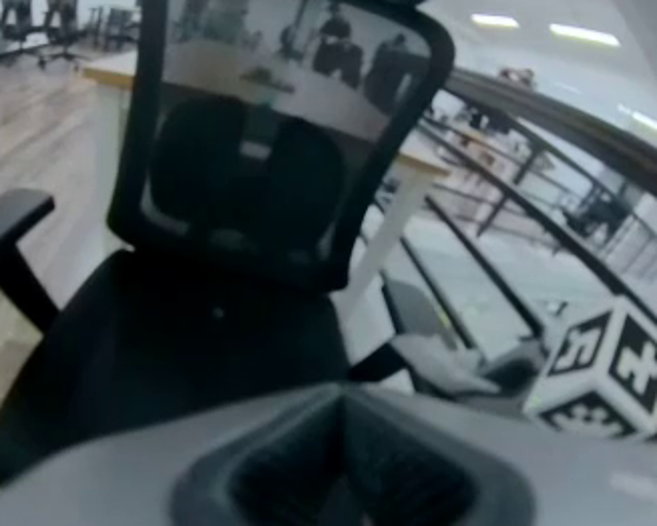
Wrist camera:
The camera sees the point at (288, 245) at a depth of 55 cm.
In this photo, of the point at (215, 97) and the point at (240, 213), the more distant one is the point at (240, 213).
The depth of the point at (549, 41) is 363 cm.
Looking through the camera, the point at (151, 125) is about 41 cm away.
